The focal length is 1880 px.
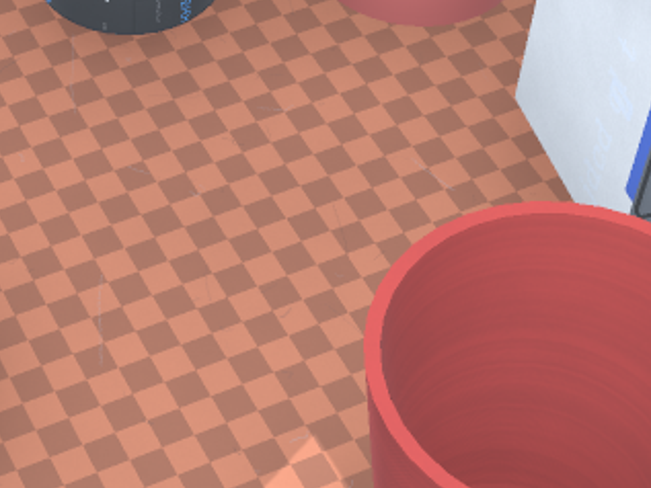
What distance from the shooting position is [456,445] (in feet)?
1.33

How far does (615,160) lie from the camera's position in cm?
44.9

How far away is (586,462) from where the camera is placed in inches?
15.94

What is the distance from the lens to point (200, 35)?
1.657ft

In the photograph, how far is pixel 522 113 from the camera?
49.5 cm

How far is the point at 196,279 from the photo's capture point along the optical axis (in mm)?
452
